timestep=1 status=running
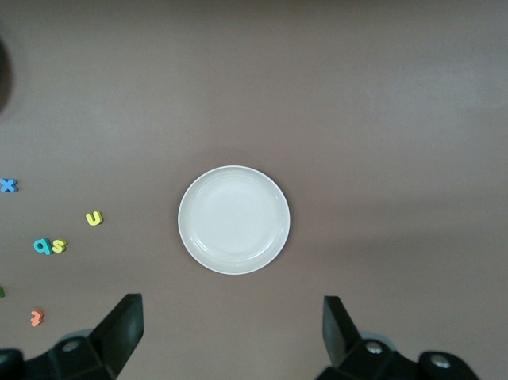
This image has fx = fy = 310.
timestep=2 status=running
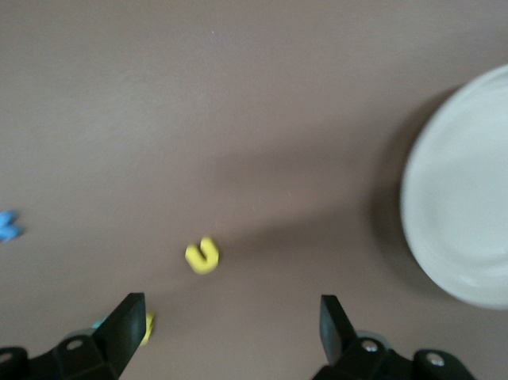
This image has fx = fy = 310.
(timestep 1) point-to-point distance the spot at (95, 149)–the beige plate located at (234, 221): 28.5 cm
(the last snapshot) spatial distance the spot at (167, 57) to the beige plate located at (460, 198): 26.7 cm
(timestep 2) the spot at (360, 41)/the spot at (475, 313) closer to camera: The spot at (360, 41)
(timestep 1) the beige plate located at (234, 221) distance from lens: 56.5 cm
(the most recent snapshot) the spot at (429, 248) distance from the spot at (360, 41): 18.2 cm
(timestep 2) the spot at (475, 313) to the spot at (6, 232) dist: 42.2 cm
